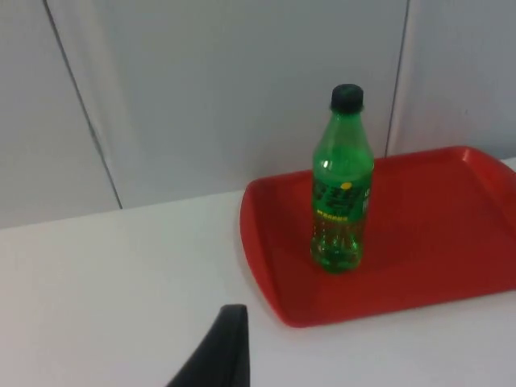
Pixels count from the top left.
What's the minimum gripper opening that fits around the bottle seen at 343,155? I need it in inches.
Just about 2.3 in.
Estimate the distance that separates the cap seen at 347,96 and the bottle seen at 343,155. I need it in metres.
About 0.061 m, straight-line.
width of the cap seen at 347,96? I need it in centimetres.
About 2.8 cm across.
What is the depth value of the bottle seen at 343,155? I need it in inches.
The camera is 19.1 in from the bottle seen at 343,155.
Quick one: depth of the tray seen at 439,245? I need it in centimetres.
Approximately 62.3 cm.
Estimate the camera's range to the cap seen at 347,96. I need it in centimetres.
About 44.9 cm from the camera.
